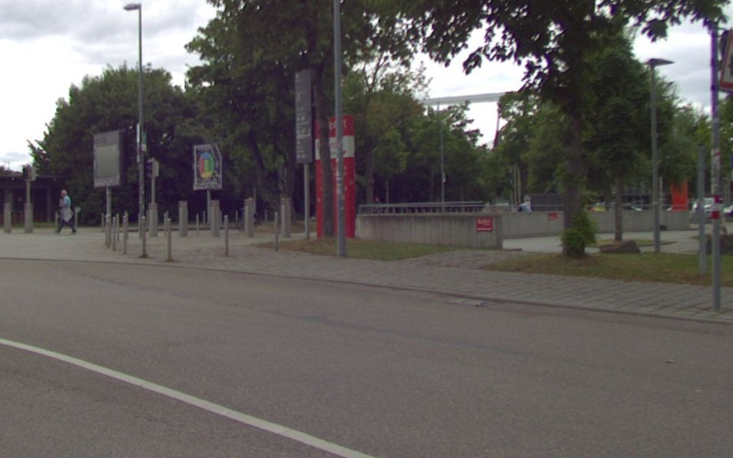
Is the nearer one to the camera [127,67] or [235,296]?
[235,296]

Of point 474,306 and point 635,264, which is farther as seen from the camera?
point 635,264

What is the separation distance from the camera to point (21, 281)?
38.2ft

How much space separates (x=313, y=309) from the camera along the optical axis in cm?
930

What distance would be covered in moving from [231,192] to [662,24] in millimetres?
41965

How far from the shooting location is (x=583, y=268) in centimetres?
1312

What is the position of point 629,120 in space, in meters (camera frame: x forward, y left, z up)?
(25.09, -7.72, 3.25)

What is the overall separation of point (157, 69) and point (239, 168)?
1404 cm

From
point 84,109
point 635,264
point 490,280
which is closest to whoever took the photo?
point 490,280

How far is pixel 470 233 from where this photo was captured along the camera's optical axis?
770 inches

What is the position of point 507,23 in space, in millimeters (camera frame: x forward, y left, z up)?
(15601, -2665, 3902)

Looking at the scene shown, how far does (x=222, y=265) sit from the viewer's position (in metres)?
14.8

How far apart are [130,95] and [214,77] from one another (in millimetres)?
16399

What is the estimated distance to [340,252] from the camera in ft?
54.1

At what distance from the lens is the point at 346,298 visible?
10.5 m

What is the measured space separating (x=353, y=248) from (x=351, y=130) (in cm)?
495

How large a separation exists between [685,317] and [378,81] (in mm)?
36047

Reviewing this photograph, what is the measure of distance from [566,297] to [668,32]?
6082 millimetres

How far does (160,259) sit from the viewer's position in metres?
16.0

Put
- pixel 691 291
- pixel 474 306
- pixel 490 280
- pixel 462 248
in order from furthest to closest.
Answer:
pixel 462 248 > pixel 490 280 > pixel 691 291 > pixel 474 306

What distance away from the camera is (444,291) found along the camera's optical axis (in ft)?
37.2

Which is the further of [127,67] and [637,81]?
[127,67]

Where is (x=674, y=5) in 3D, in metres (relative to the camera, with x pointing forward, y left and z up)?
(13.34, -4.80, 3.50)
